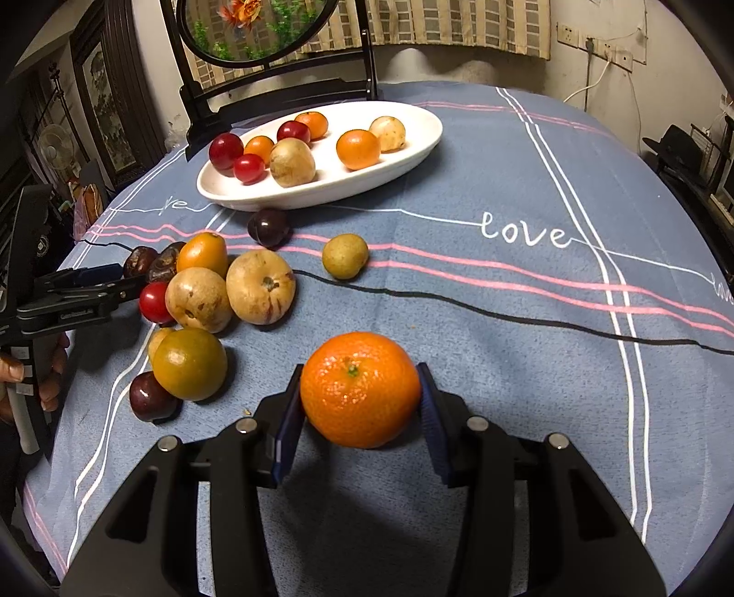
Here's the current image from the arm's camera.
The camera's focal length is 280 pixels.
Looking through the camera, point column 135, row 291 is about 16.7 centimetres away.
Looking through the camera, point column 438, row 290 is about 15.0 centimetres away.
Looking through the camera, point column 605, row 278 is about 12.9 centimetres away.
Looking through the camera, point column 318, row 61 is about 32.2 centimetres away.
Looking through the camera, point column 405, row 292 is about 15.2 centimetres away.
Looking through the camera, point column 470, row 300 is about 14.3 centimetres away.
